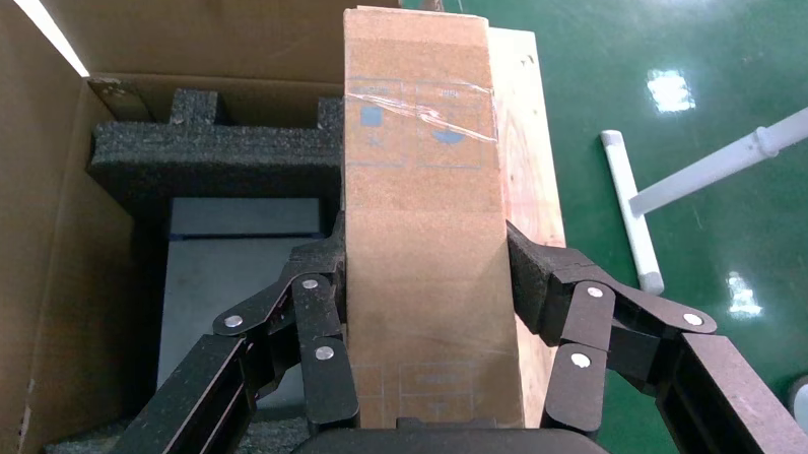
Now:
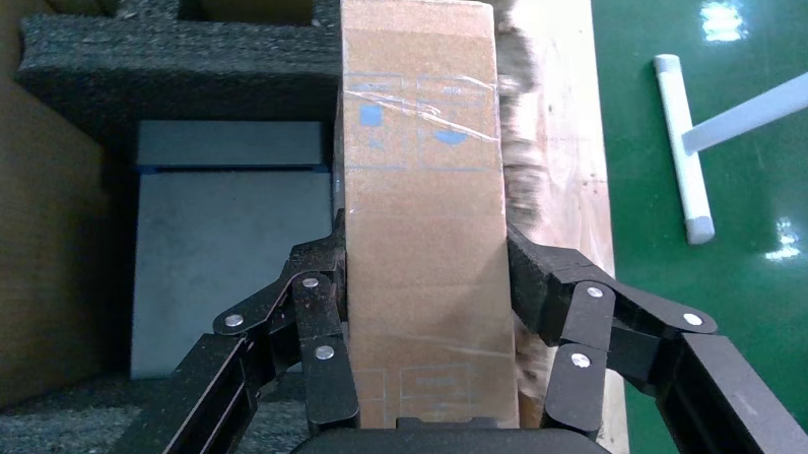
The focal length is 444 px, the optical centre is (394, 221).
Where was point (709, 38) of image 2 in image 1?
[646, 115]
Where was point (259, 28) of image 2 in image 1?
[276, 131]
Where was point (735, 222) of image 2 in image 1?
[681, 278]
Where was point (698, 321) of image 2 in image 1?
on the gripper
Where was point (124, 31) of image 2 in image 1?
[174, 134]
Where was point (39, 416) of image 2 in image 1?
[93, 442]
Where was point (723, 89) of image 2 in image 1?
[662, 160]
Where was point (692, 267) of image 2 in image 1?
hidden
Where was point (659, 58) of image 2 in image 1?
[605, 133]
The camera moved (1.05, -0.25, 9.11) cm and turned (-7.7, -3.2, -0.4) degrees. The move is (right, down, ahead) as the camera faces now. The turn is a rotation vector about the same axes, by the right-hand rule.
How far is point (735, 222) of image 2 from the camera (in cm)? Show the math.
Same point in image 1: (681, 278)
Lens distortion: small
Corrected for the turn = (681, 278) rotated by (7.7, 3.2, 0.4) degrees = (715, 221)
Disparity in x = 715 - 735 = -20 px
Pixels from centre = 715 - 394 = 321 px
Depth = (focal length * move right - pixels from centre * move ahead) / disparity = (444 * 1.05 - 321 * 9.11) / (-20) = (466.2 - 2924.31) / (-20) = -2458.11 / (-20) = 122.9 cm
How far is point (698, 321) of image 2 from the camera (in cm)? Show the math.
Same point in image 1: it moves with the camera, so can't triangulate
Estimated depth ≈ 10.0 cm
